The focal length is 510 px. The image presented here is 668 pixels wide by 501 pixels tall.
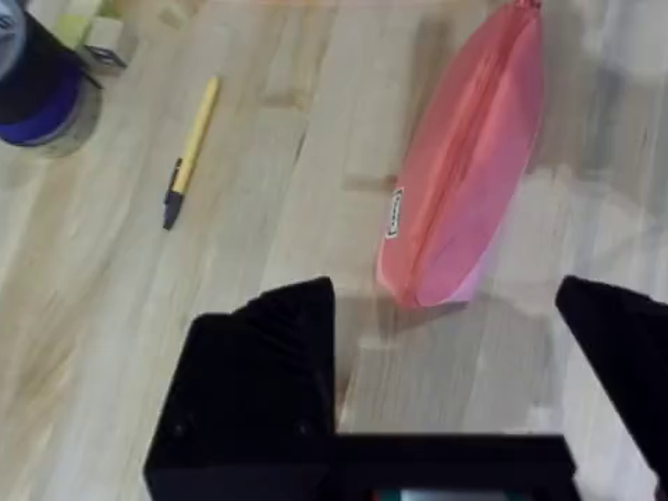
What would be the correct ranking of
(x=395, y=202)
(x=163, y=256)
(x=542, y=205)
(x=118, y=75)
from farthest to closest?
(x=118, y=75) → (x=163, y=256) → (x=542, y=205) → (x=395, y=202)

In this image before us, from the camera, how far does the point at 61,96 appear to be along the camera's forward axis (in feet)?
1.407

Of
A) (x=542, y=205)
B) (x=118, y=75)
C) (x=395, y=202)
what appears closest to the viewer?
(x=395, y=202)

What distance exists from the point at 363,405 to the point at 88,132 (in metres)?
0.346

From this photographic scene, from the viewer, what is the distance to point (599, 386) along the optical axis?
1.232ft

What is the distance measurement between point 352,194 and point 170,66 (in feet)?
0.707

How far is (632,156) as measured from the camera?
0.407m

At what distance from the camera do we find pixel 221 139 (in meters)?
0.453

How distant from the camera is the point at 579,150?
0.413 m

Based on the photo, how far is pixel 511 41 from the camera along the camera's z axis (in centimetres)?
34.9

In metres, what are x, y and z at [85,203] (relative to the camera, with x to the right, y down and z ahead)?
(-0.224, -0.042, 0.456)

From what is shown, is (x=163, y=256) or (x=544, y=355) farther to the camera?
(x=163, y=256)

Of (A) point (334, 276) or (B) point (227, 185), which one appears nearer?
(A) point (334, 276)

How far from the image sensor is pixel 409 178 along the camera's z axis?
35.9 centimetres

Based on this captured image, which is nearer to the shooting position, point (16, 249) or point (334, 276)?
point (334, 276)

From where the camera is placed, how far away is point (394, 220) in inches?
14.47

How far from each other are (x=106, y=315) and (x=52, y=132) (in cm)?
16.6

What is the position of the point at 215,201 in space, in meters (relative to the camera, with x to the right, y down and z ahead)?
(-0.104, -0.043, 0.441)

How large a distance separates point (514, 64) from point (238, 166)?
0.235m

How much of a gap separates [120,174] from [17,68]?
112 millimetres

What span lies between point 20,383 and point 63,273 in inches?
3.86

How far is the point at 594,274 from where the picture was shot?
392 millimetres

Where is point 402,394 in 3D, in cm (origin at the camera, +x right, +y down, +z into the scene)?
(5.3, 11.1, 39.0)
